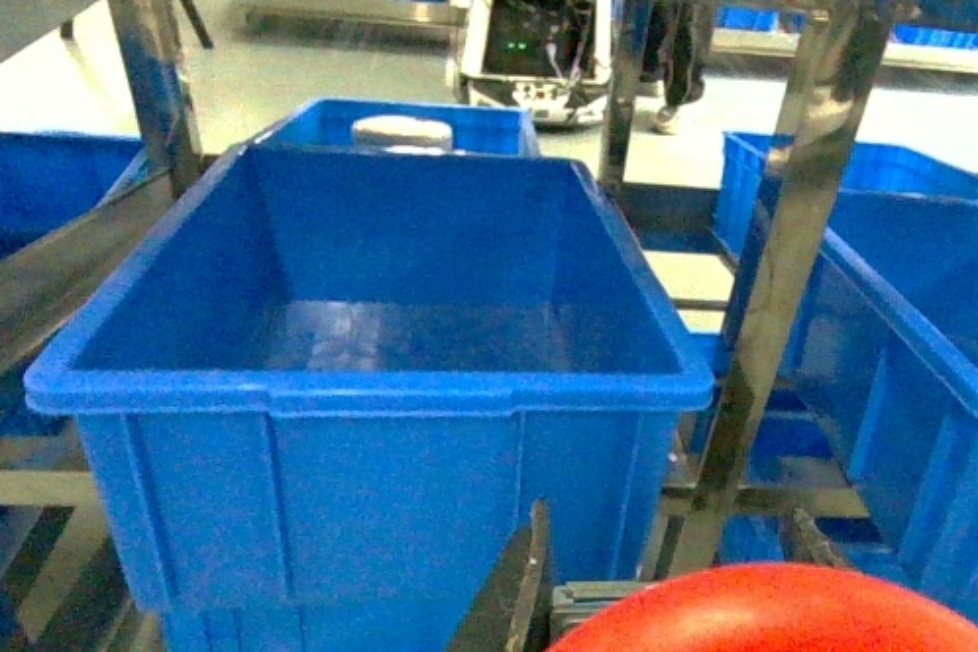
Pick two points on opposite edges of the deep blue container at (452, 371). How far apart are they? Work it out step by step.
Actual size ~ 34.7 cm
Edge pixels: (28, 384), (703, 364)
Size in the image = sqrt((703 - 28)**2 + (384 - 364)**2) = 675 px
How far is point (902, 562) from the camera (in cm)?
56.1
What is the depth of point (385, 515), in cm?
45.9
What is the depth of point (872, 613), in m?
0.07
